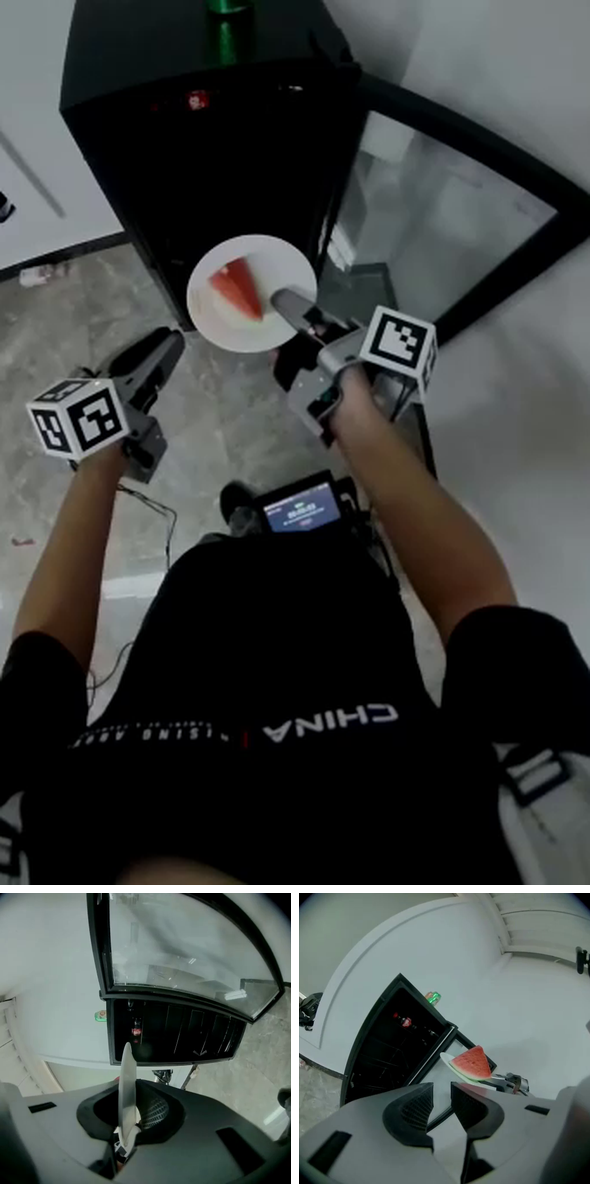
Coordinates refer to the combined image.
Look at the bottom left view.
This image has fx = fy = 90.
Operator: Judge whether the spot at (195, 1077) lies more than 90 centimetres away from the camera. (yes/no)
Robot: yes
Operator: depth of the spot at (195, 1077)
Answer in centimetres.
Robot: 116.1 centimetres
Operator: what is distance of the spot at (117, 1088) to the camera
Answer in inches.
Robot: 3.0 inches
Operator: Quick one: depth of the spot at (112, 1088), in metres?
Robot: 0.073 metres
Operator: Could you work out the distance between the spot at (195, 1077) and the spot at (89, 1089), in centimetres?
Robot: 146.1 centimetres
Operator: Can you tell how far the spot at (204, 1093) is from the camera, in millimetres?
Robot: 974 millimetres
